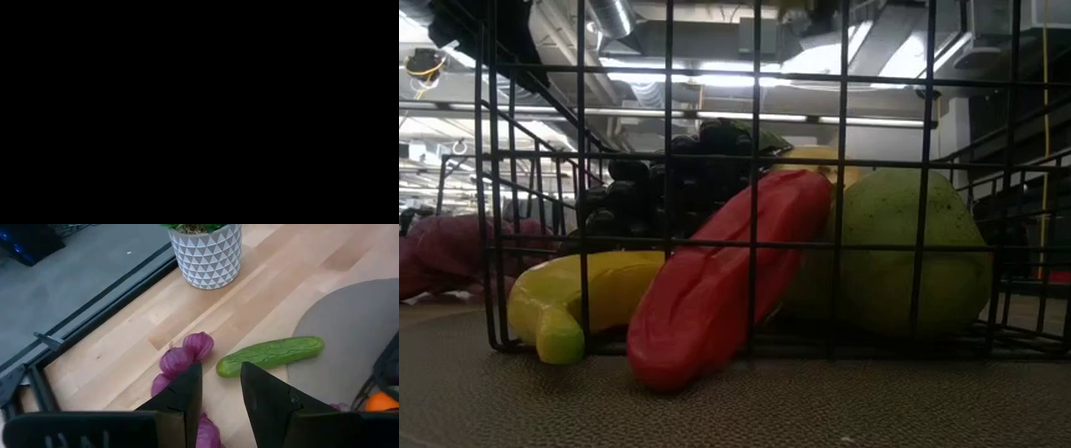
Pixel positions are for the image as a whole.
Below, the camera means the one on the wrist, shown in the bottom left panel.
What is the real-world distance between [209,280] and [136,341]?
0.621 ft

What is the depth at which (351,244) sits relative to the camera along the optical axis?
42.8 cm

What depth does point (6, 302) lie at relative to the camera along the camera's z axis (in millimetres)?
1942

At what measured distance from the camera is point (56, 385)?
37.0 centimetres

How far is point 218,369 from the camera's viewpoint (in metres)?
0.315

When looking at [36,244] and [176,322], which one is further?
[36,244]

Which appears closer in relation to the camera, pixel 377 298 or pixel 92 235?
pixel 377 298

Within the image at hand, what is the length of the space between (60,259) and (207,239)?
252.4cm

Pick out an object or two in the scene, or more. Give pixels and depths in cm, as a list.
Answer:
- cucumber [271, 354]: 30.9 cm
- purple grapes [187, 350]: 31.5 cm

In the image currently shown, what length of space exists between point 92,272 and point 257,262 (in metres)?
2.022

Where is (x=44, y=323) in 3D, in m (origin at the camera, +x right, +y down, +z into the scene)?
(-1.360, -0.128, 1.733)

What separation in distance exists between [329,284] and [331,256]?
7.9 cm

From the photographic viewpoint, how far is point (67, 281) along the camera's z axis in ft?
6.485

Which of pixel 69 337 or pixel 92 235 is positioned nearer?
pixel 69 337

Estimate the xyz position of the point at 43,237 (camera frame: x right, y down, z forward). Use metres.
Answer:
(-1.766, -1.126, 2.233)

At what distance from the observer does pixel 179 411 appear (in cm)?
5.8

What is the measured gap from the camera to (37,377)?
0.364m

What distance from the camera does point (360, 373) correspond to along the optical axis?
305 millimetres
